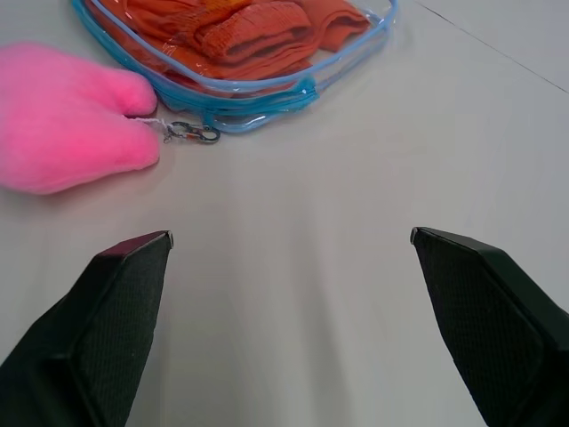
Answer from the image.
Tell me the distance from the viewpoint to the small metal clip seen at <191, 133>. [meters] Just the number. 0.230
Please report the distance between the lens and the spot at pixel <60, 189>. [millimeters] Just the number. 186
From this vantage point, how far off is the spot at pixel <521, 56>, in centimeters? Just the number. 29.2
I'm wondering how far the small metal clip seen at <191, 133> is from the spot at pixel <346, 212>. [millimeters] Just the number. 112
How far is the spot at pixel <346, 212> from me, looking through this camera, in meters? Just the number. 0.209
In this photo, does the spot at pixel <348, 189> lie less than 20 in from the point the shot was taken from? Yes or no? yes
